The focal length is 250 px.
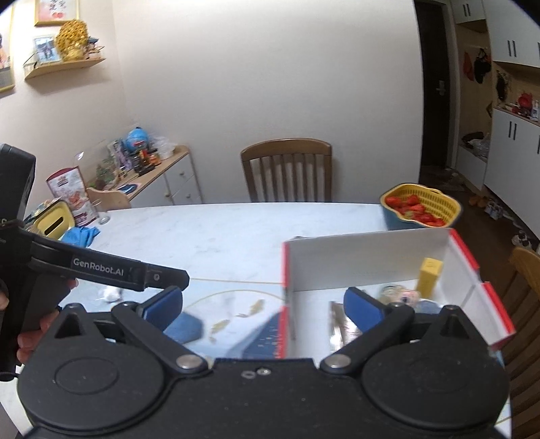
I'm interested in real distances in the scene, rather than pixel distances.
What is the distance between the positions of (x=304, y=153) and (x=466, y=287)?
1035 millimetres

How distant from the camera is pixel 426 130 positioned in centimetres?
231.5

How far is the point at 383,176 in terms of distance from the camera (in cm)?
126.0

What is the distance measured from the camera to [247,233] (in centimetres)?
60.1

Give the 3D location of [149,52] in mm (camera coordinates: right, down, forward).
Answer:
(-644, -995, 1036)

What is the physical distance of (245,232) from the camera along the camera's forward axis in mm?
606

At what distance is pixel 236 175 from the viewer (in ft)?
4.597

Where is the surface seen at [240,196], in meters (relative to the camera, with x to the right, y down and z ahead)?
(-0.142, -0.202, 1.474)

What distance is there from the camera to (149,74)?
1.109 metres

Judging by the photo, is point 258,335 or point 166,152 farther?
point 166,152

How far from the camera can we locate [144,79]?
1129 mm

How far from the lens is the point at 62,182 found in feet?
2.290

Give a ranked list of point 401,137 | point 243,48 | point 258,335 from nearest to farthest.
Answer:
point 258,335
point 243,48
point 401,137

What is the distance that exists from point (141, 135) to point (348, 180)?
1.184 meters

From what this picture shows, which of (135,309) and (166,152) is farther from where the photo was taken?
(166,152)

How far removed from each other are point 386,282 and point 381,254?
0.066m

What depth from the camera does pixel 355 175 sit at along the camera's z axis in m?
1.292

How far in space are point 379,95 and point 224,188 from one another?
3.306 feet

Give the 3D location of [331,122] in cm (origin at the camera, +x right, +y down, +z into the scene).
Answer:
(34.0, -54.6, 115.5)

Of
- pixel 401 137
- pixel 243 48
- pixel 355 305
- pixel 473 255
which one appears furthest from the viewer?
pixel 473 255

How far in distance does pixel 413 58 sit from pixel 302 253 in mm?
1223

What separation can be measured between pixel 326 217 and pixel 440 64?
2.897 m

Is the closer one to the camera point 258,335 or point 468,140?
point 258,335
